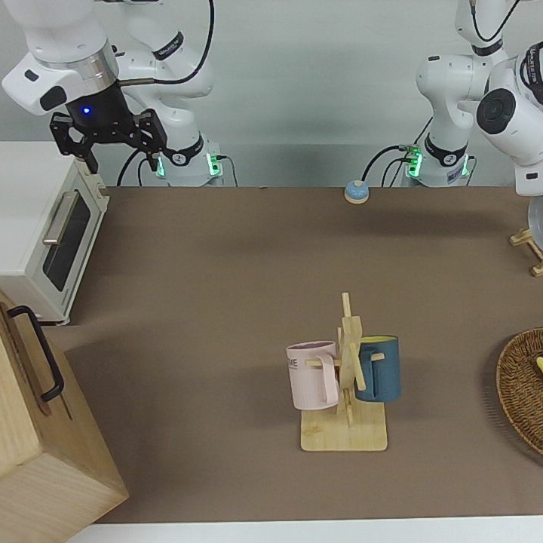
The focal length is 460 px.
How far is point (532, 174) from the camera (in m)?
0.830
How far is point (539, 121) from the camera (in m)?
0.754
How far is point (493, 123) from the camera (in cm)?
74.8
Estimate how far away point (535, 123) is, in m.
0.750
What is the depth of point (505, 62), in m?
0.796
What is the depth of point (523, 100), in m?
0.733
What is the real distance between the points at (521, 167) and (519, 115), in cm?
14.0
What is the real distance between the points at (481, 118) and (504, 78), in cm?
7.8
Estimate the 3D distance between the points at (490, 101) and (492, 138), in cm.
5.9
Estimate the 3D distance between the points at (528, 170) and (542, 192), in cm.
4.9
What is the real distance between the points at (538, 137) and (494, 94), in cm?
10.4
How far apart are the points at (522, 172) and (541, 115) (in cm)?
11.4
